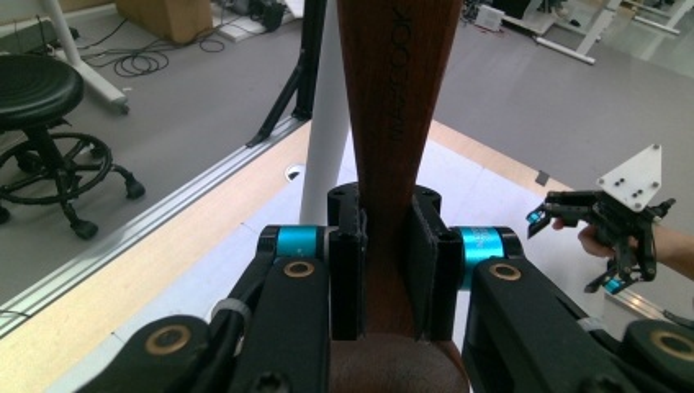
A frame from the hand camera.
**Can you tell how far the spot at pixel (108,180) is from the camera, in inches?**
I'd estimate 50.2 in.

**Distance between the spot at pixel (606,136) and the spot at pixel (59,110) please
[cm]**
Approximately 268.0 cm.

